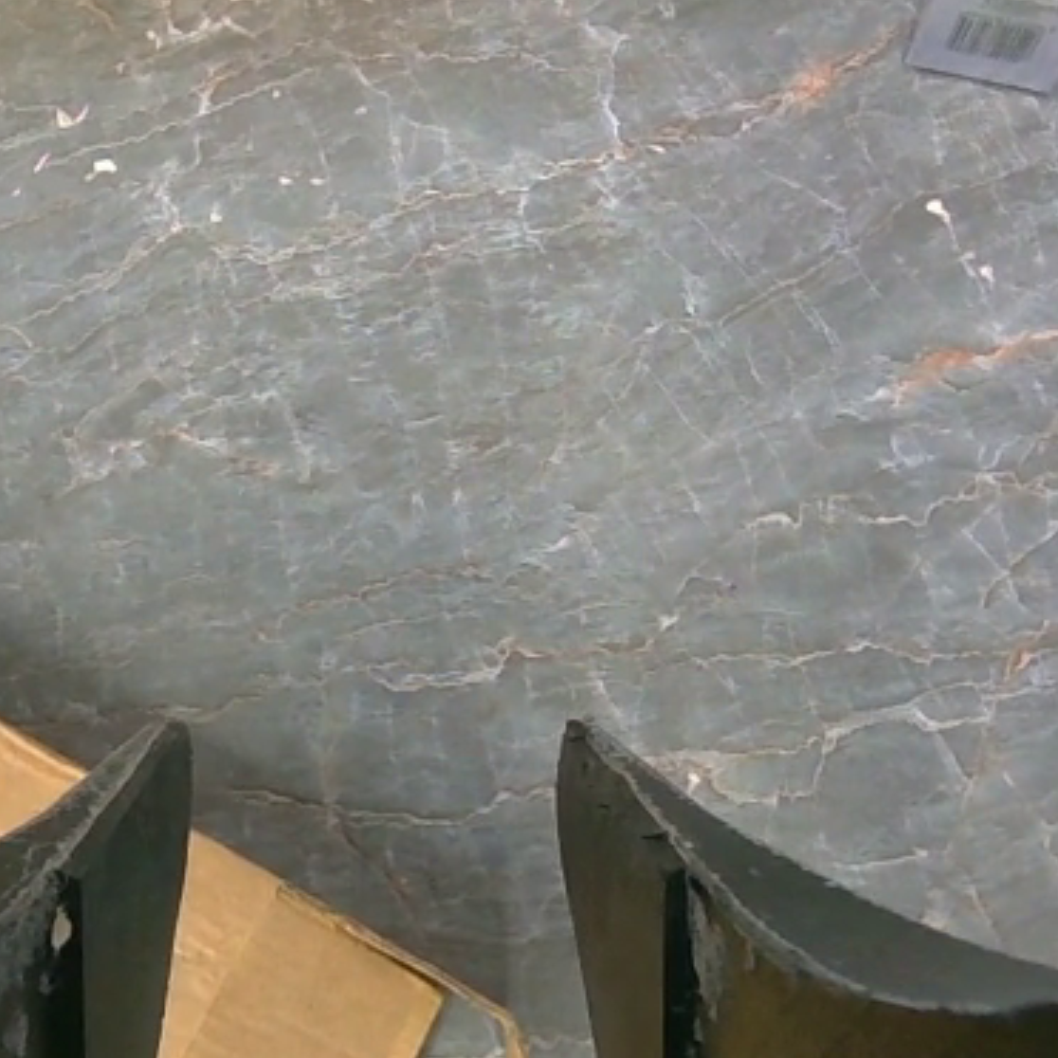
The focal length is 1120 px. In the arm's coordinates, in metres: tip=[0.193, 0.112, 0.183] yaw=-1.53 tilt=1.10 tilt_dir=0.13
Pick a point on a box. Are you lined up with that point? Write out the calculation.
Box: pixel (1013, 7)
Where the gripper would land if it went straight down: (480, 810)
Offset right in the picture ≈ 0.158 m
Offset up in the picture ≈ 0.217 m
Picture right, in the arm's axes = (cos(yaw), sin(yaw)) = (cos(-1.53), sin(-1.53)) = (0.041, -0.999)
Picture up, in the arm's axes = (-sin(yaw), cos(yaw)) = (0.999, 0.041)
Move = offset right * picture right + offset up * picture up = 0.158 * (0.041, -0.999) + 0.217 * (0.999, 0.041) = (0.223, -0.149) m
Target = tip + move = (0.193, 0.112) + (0.223, -0.149) = (0.416, -0.037) m
Distance to move = sqrt(0.223^2 + (-0.149)^2) = 0.268 m
Lined up (within 0.02 m)? 0.268 >= 0.02, so no
